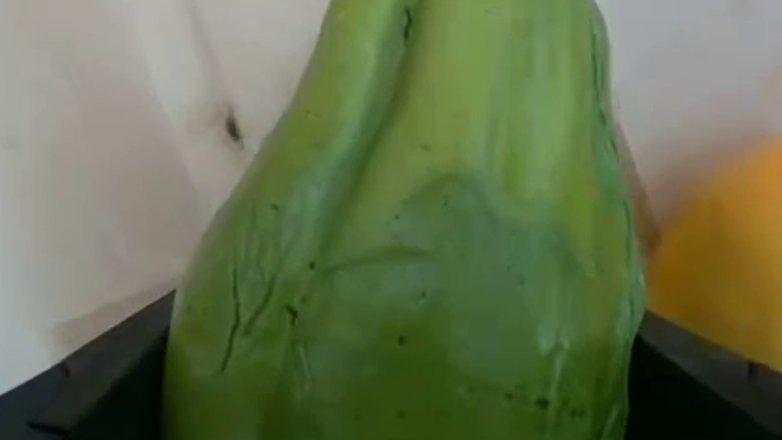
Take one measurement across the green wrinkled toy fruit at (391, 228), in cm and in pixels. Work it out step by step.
True span ≈ 5.6 cm
Endpoints: (208, 228), (633, 228)
Apparent span = 633 - 208 = 425 px
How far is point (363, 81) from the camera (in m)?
0.078
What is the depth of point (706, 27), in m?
0.128
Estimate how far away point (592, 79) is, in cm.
8.2
